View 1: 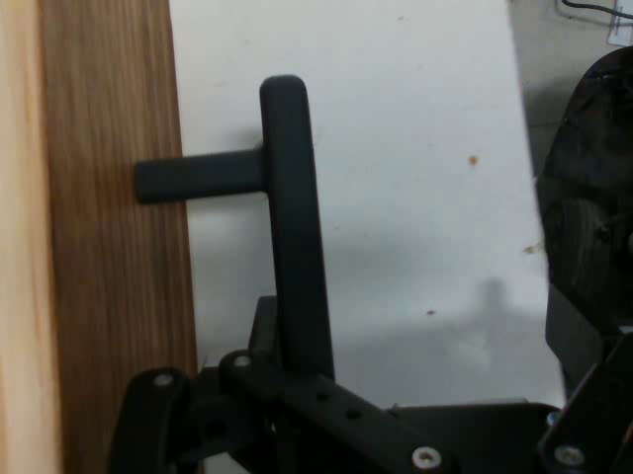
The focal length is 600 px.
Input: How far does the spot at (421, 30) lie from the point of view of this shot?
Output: about 25 cm
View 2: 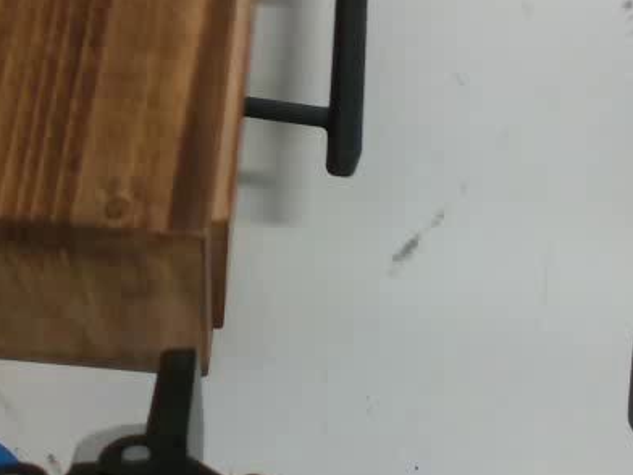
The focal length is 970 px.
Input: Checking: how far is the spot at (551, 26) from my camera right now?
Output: about 58 cm
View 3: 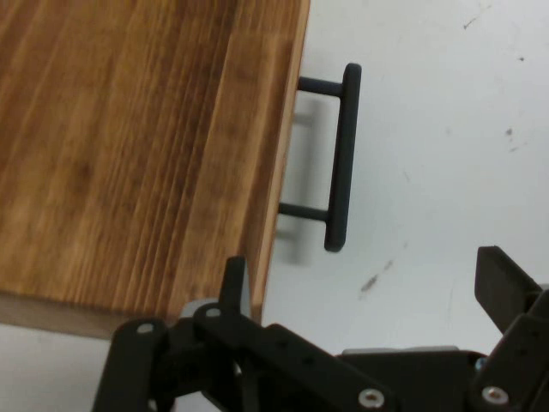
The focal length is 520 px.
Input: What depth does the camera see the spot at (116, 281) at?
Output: about 31 cm
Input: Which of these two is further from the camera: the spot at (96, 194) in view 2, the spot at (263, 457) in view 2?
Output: the spot at (263, 457) in view 2
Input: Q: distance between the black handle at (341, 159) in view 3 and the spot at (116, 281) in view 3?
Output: about 21 cm
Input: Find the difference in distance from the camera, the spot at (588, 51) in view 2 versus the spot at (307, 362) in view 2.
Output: about 12 cm
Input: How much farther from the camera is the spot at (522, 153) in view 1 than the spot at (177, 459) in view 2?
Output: 10 cm
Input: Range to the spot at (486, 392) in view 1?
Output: about 23 cm
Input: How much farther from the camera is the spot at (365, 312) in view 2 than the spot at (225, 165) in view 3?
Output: 13 cm
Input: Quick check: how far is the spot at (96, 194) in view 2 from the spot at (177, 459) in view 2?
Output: about 22 cm
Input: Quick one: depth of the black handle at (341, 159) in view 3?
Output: about 43 cm
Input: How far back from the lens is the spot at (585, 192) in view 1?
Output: about 63 cm
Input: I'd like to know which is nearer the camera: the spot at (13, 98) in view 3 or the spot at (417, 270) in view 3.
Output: the spot at (13, 98) in view 3
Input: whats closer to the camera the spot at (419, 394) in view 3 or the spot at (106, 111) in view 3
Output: the spot at (419, 394) in view 3
